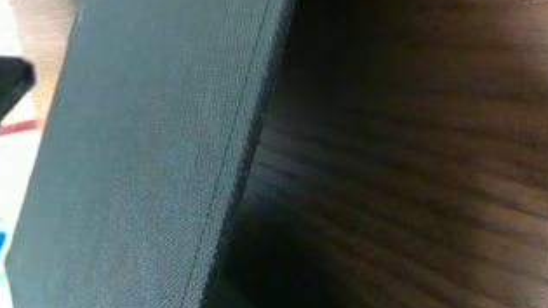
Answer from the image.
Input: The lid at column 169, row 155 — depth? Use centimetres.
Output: 10.8
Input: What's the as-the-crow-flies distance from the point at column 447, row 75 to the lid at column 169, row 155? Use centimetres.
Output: 5.4
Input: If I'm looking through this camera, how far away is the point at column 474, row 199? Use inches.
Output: 4.1
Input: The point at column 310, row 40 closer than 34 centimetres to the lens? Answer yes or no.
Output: Yes.
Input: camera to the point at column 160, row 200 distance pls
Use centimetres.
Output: 10.6
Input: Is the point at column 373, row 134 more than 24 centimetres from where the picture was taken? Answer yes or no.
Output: No.
